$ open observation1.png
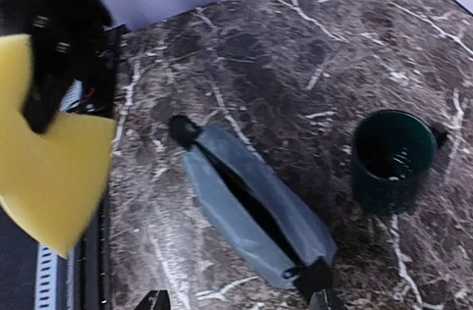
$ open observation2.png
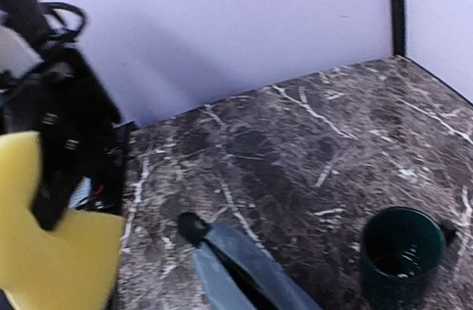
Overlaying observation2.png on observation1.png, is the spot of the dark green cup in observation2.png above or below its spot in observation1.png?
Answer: below
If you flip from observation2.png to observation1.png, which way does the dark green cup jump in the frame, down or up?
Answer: up
